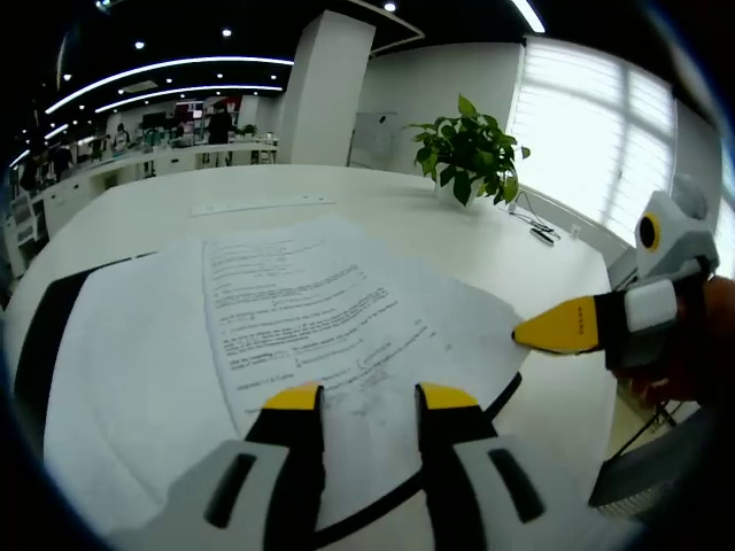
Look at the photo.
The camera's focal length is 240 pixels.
(1) Camera-to-pixel (323, 176) range (cm)? No need to be exact.
Solution: Around 75 cm.
(2) Locate a printed page and estimate the distance from the camera (cm).
Solution: (311, 311), 18 cm
(3) Depth to pixel (355, 397), please. Give it in cm. No need to be exact.
Solution: Around 13 cm.
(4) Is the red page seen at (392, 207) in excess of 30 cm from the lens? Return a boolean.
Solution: Not visible.
